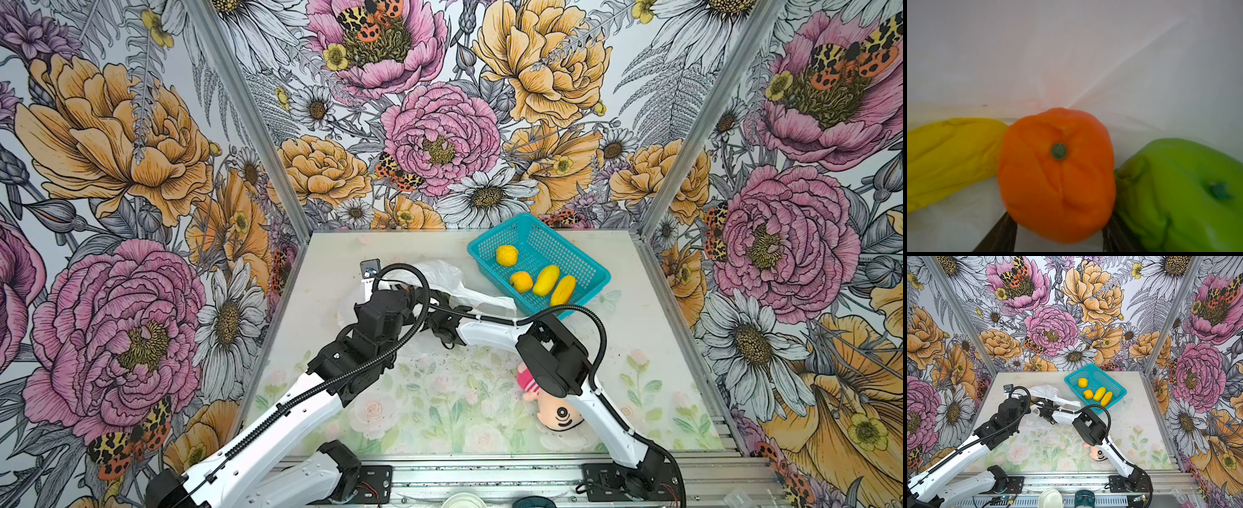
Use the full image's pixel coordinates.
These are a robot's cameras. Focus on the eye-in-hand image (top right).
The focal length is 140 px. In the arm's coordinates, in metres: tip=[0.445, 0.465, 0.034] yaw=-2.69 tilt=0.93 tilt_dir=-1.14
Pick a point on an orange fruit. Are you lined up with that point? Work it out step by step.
Orange fruit: pixel (1058, 174)
Spot straight below the gripper: (1057, 214)
Gap right in the image ≈ -0.001 m
Gap up in the image ≈ 0.017 m
Image right, in the arm's axes = (cos(yaw), sin(yaw)) = (cos(-2.69), sin(-2.69)) = (-0.900, -0.436)
Image up, in the arm's axes = (-sin(yaw), cos(yaw)) = (0.436, -0.900)
Move = gap right · image right + gap up · image up = -0.001 · (-0.900, -0.436) + 0.017 · (0.436, -0.900) = (0.008, -0.015) m
Target = tip + move = (0.445, 0.465) + (0.008, -0.015) = (0.453, 0.450) m
Distance to move = √(0.008² + (-0.015)²) = 0.017 m
Lined up (within 0.02 m)? 0.017 < 0.02, so yes
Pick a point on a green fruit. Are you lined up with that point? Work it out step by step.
Green fruit: pixel (1188, 196)
Spot straight below the gripper: (1057, 214)
Gap right in the image ≈ 0.058 m
Gap up in the image ≈ 0.007 m
Image right, in the arm's axes = (cos(yaw), sin(yaw)) = (cos(-2.69), sin(-2.69)) = (-0.900, -0.436)
Image up, in the arm's axes = (-sin(yaw), cos(yaw)) = (0.436, -0.900)
Move = gap right · image right + gap up · image up = 0.058 · (-0.900, -0.436) + 0.007 · (0.436, -0.900) = (-0.049, -0.032) m
Target = tip + move = (0.445, 0.465) + (-0.049, -0.032) = (0.396, 0.433) m
Distance to move = √((-0.049)² + (-0.032)²) = 0.059 m
Lined up (within 0.02 m)? 0.059 ≥ 0.02, so no
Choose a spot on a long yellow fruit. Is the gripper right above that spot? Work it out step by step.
Long yellow fruit: pixel (927, 166)
Spot straight below the gripper: (1057, 214)
Gap right in the image ≈ -0.083 m
Gap up in the image ≈ 0.027 m
Image right, in the arm's axes = (cos(yaw), sin(yaw)) = (cos(-2.69), sin(-2.69)) = (-0.900, -0.436)
Image up, in the arm's axes = (-sin(yaw), cos(yaw)) = (0.436, -0.900)
Move = gap right · image right + gap up · image up = -0.083 · (-0.900, -0.436) + 0.027 · (0.436, -0.900) = (0.086, 0.012) m
Target = tip + move = (0.445, 0.465) + (0.086, 0.012) = (0.531, 0.477) m
Distance to move = √(0.086² + 0.012²) = 0.087 m
Lined up (within 0.02 m)? 0.087 ≥ 0.02, so no
